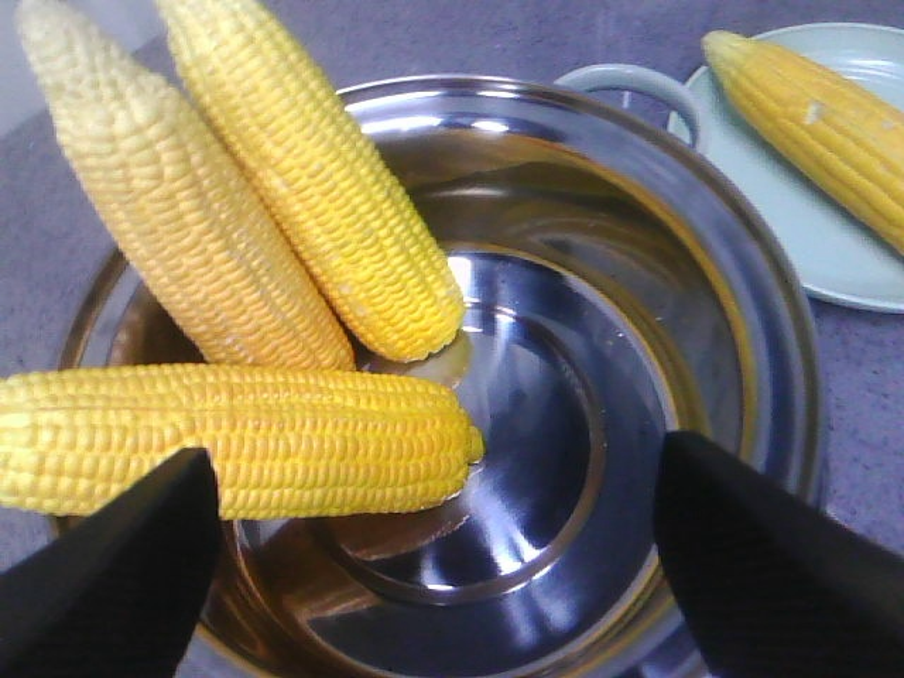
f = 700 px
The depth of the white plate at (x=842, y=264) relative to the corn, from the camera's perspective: farther.
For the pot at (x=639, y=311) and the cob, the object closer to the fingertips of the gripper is the cob.
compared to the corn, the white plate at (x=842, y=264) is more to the right in this shot.
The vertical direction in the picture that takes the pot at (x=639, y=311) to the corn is up.
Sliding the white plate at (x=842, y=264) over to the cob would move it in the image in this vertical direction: down.
